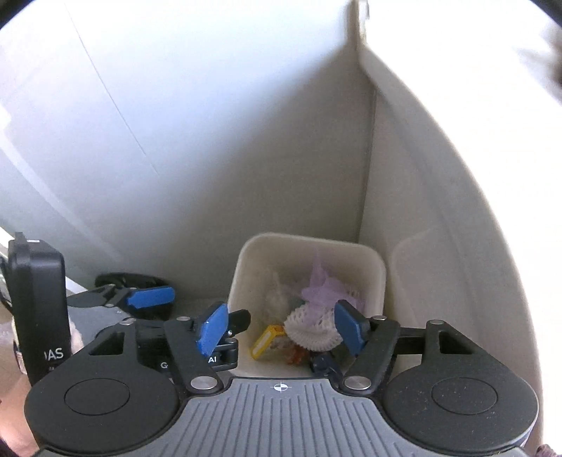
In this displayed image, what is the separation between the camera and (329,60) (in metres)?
0.268

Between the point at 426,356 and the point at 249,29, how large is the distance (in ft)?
1.124

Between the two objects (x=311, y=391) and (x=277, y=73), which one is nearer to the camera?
(x=311, y=391)

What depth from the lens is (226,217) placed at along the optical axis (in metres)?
0.523

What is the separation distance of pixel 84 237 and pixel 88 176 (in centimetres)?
23.6

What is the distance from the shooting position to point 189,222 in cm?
52.9

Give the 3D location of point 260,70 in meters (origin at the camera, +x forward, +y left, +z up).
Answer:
(0.279, 0.031, 0.223)

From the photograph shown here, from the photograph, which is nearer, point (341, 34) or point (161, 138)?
point (341, 34)

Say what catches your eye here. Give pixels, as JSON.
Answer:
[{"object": "white bin", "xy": [381, 271]}, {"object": "yellow box", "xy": [263, 343]}, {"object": "white foam fruit net", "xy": [311, 329]}]

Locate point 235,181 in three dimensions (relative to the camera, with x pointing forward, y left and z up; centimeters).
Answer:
(44.3, 8.6, 11.0)

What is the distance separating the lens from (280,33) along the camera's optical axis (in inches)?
9.30

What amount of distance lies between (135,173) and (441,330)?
1.619ft

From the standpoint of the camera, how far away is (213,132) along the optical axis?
35.7 centimetres

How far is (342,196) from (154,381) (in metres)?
0.466

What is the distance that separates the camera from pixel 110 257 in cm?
62.7

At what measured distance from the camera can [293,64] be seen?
10.75 inches

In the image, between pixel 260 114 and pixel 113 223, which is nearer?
pixel 260 114

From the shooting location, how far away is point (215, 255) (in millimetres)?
635
